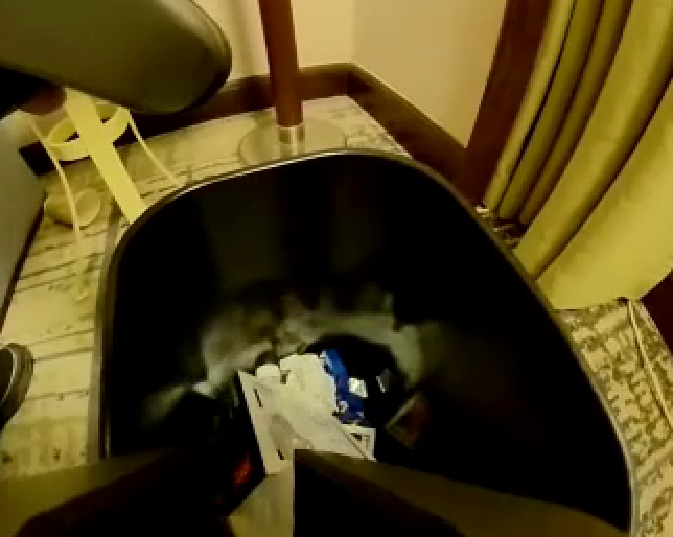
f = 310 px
From where this photo was taken, how far away is the bin at (184, 239)?
7.8 in.
Could you tell me how far apart the bin at (184, 239) and the spot at pixel (306, 44) really are?
36.0 in.
What's farther from the viewpoint: the spot at pixel (82, 222) or the spot at pixel (306, 44)?
The spot at pixel (306, 44).
Compute the depth of the spot at pixel (30, 469) in camera coordinates.
10.7 in.
Is the spot at pixel (32, 310) more in the foreground than the spot at pixel (276, 251)?
No.
